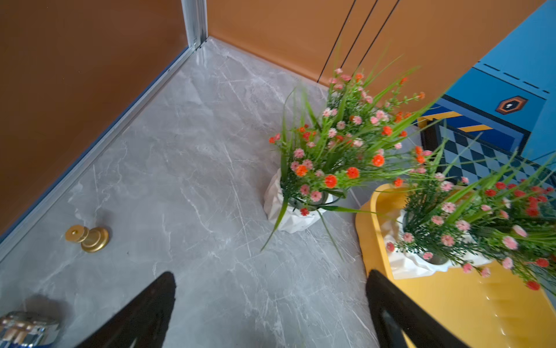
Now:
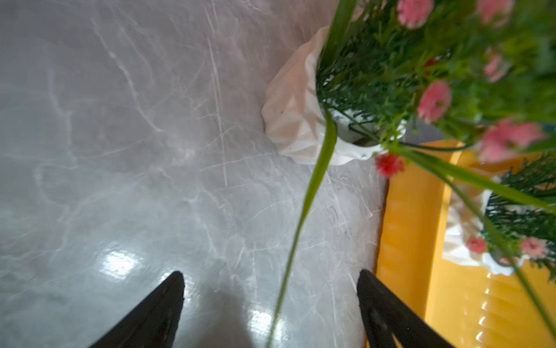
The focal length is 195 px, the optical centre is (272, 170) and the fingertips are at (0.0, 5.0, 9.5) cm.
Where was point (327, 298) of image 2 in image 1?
[341, 337]
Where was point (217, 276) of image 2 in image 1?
[254, 324]
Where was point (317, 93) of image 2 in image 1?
[283, 193]
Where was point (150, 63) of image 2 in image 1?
[205, 199]
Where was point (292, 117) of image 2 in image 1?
[276, 206]
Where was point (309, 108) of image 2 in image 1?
[281, 200]
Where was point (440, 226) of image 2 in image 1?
[381, 247]
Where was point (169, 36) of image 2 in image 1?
[213, 184]
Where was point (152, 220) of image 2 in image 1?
[210, 286]
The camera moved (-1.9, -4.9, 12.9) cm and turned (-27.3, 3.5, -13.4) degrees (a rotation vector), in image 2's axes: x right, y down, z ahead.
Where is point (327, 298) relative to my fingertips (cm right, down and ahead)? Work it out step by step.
Match in image 1: (341, 337)
Lens distortion: small
Without the rotation = (341, 337) rotated by (27.3, -3.5, 13.4) degrees = (292, 222)
Shift in y = 222 - 298 = -76 px
Pixels from centre = 222 - 170 = 52 px
Depth = (focal length * move down - pixels from centre * move ahead) / shift = (195 * (-4.9) - 52 * 12.9) / (-76) = (-955.5 - 670.8) / (-76) = -1626.3 / (-76) = 21.4 cm
Right of the camera: about 6.1 cm
Down from the camera: about 13.2 cm
Offset = (right, down, depth) - fingertips = (6.1, 13.2, 21.4) - (0.0, 5.0, 9.5) = (6.1, 8.2, 11.9) cm
If I closed now, would that point be between the fingertips? no
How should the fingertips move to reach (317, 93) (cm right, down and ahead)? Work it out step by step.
Match in image 1: (283, 193)
Lens distortion: small
Without the rotation = (283, 193) rotated by (27.3, -3.5, 13.4) degrees = (277, 98)
Shift in x = 277 - 317 = -40 px
Pixels from centre = 277 - 272 = 5 px
Depth = (focal length * move right - pixels from centre * move ahead) / shift = (195 * (-1.9) - 5 * 12.9) / (-40) = (-370.5 - 64.5) / (-40) = -435 / (-40) = 10.9 cm
Right of the camera: about 2.5 cm
Down from the camera: about -4.0 cm
Offset = (right, down, depth) - fingertips = (2.5, -4.0, 10.9) - (0.0, 5.0, 9.5) = (2.5, -9.0, 1.4) cm
If I closed now, would that point be between the fingertips? no
